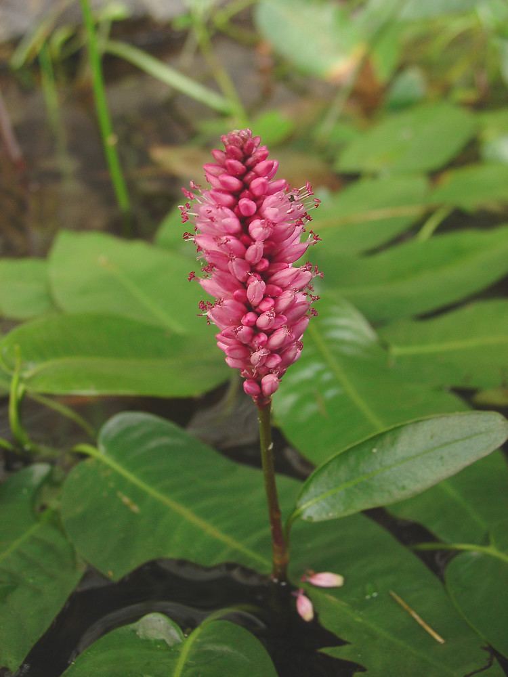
Roughly how long would you say the reddish-green stem is? Answer: 24 mm
The reddish-green stem is how far from the camera? Answer: 139 mm
